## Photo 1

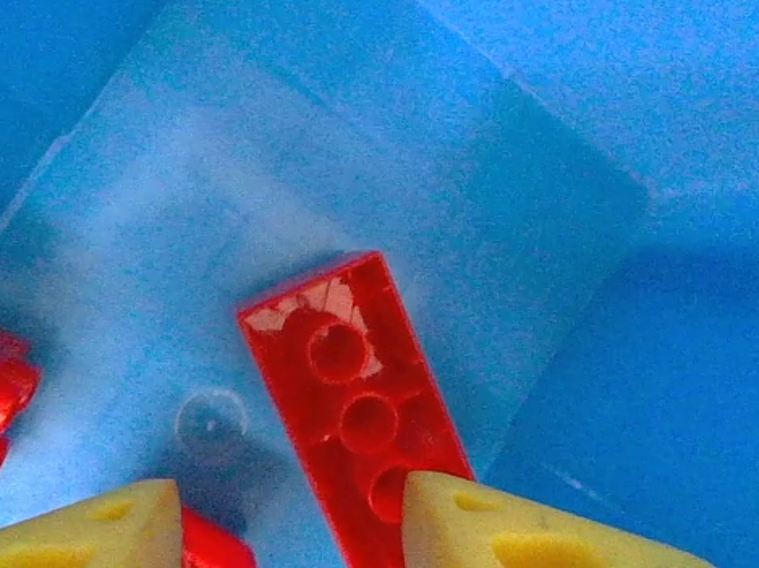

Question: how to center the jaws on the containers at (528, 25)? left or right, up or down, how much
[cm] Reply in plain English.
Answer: 5.0 cm right and 6.2 cm up to line up with the containers at (528, 25).

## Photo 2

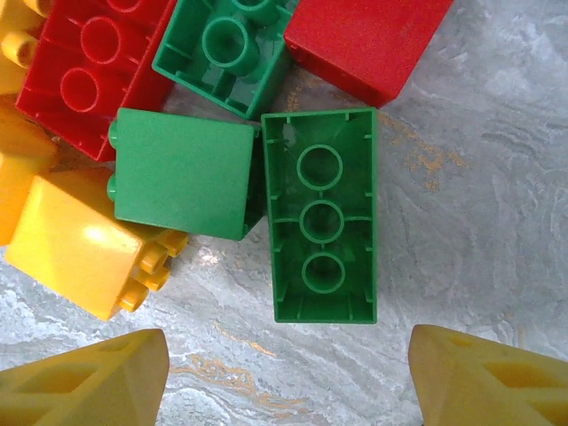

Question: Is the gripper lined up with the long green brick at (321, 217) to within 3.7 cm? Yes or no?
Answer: yes

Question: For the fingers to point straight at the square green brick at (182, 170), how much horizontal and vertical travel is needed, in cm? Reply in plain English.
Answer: Jog 2.9 cm left and 4.2 cm up.

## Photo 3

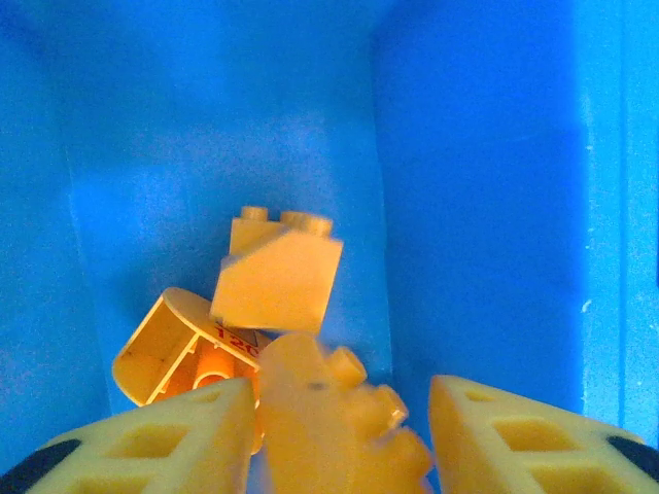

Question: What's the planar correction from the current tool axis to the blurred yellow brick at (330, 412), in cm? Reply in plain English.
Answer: Move 0.2 cm left and 0.1 cm down.

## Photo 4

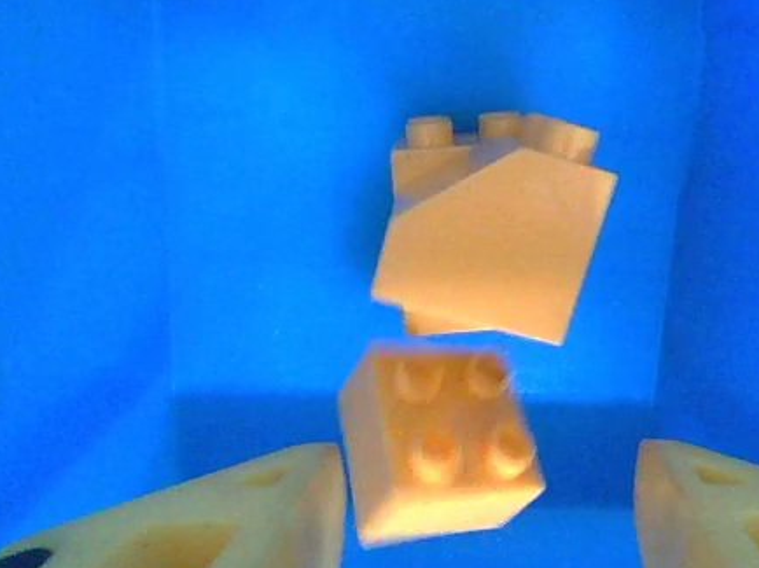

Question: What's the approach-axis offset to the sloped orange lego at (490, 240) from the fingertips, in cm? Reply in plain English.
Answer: 2.6 cm in the pointing direction.

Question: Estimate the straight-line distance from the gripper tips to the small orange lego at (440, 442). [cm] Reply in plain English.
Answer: The small orange lego at (440, 442) is 0.8 cm away.

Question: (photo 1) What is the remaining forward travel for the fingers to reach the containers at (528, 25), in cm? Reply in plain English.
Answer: The containers at (528, 25): 7.1 cm.

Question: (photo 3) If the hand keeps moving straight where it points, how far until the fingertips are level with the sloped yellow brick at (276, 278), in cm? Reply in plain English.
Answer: Looks like 3.5 cm.

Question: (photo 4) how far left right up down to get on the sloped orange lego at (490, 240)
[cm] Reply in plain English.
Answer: It needs 0.0 cm right and 2.4 cm up.

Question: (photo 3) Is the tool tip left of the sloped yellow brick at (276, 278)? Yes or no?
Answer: no

